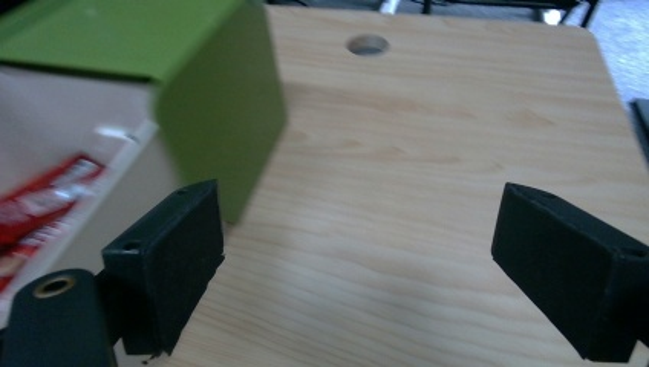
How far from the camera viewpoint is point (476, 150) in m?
0.282

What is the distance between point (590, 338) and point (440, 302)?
15.1cm

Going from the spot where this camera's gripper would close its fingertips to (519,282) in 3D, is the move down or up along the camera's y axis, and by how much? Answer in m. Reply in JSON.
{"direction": "down", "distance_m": 0.018}

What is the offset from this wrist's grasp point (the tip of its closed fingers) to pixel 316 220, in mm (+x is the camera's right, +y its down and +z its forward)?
(-15, 22, 136)

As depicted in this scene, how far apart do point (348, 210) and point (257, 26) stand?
145 mm

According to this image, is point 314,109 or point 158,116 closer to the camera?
point 158,116

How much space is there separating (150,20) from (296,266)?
17.9cm

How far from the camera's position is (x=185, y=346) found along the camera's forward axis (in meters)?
0.199

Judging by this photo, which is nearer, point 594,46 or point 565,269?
point 565,269

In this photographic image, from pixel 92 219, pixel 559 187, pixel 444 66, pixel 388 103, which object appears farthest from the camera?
pixel 444 66

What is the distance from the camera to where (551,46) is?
1.213ft

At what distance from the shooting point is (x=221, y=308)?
21.3 cm

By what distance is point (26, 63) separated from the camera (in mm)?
177

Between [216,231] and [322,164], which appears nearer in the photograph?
[216,231]

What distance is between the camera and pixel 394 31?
0.414m

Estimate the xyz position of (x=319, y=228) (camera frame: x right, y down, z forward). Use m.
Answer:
(-0.004, 0.033, 0.244)

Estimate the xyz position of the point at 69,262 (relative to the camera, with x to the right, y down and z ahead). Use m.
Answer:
(-0.095, 0.030, 0.123)

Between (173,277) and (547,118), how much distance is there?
13.27 inches

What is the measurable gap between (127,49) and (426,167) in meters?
0.220

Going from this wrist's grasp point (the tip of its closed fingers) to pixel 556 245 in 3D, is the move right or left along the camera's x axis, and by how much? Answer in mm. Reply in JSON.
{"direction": "right", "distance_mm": 40}

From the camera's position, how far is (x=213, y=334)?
20.3 cm

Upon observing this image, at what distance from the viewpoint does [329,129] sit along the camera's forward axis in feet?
1.018

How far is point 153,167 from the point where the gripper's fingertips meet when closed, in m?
0.101

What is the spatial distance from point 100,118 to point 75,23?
0.061 m

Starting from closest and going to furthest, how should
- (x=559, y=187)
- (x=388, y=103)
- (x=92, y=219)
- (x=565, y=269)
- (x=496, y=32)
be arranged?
(x=565, y=269)
(x=92, y=219)
(x=559, y=187)
(x=388, y=103)
(x=496, y=32)

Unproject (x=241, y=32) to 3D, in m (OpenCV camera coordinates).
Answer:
(-0.052, -0.094, 0.207)

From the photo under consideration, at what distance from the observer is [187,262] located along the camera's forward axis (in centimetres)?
7.2
